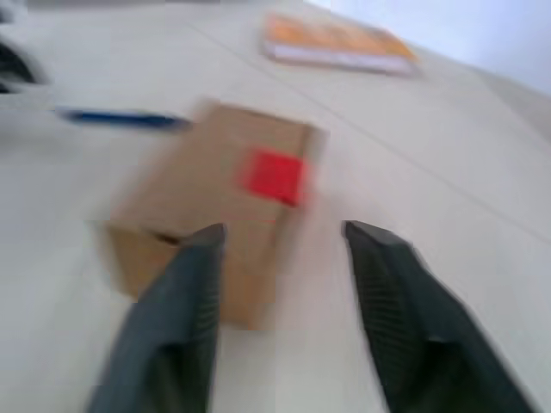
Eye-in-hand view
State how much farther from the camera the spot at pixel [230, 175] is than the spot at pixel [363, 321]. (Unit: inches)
About 4.1in.
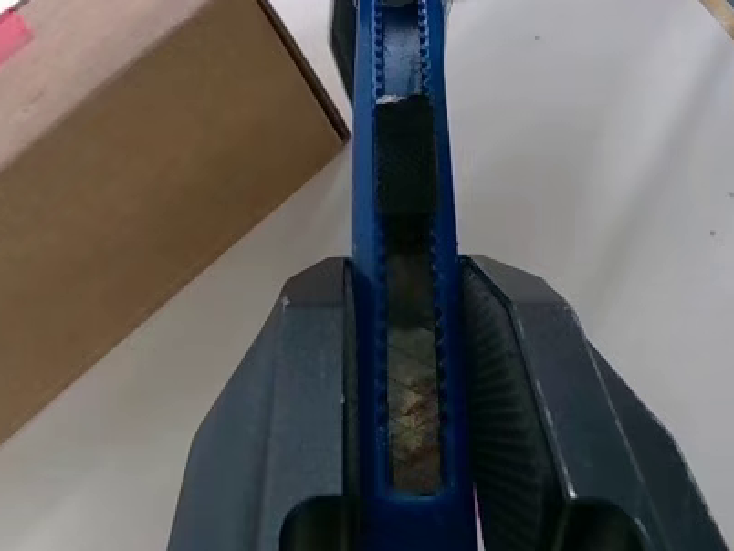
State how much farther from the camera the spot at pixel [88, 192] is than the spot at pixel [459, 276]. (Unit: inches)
About 3.2in.
